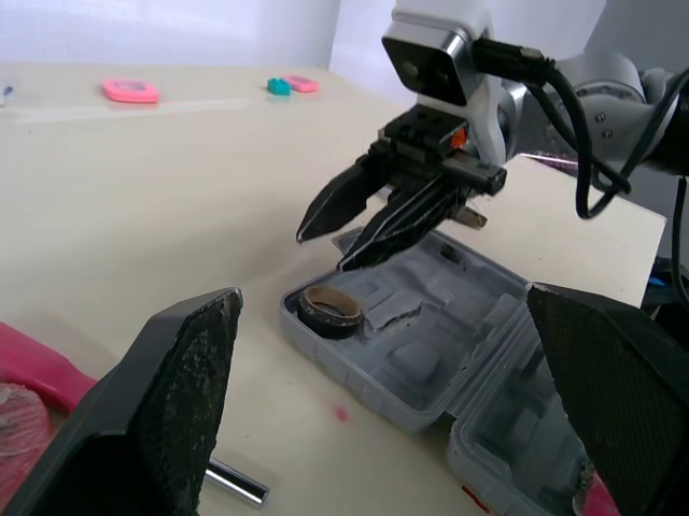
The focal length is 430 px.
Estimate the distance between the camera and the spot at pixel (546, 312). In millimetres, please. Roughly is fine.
Approximately 95 mm.
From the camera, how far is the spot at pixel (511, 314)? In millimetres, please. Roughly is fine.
Approximately 299 mm.
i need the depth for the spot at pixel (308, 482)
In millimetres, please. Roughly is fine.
Approximately 184 mm.
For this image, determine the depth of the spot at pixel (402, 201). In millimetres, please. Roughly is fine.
Approximately 222 mm.
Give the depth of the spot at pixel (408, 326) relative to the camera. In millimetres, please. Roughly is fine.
Approximately 273 mm.
